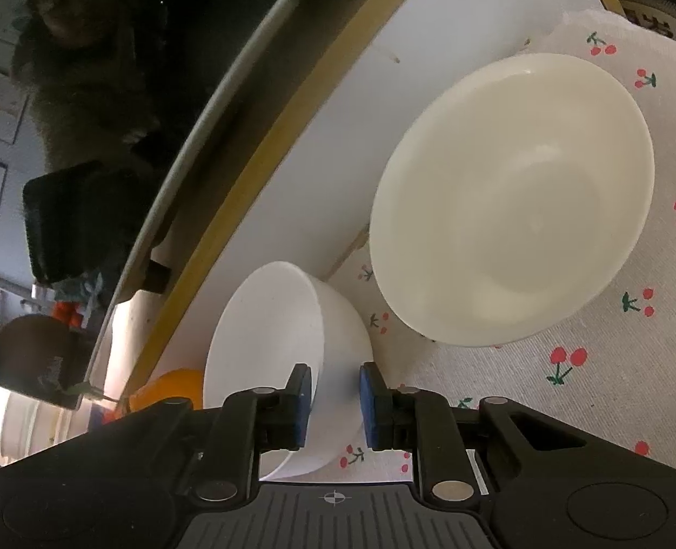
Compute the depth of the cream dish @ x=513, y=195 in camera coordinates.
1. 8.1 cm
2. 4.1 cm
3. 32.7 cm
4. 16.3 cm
4
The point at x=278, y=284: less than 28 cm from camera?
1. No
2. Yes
2
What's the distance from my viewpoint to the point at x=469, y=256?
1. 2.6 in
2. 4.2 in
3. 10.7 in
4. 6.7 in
4
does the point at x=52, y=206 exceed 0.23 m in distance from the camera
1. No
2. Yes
1
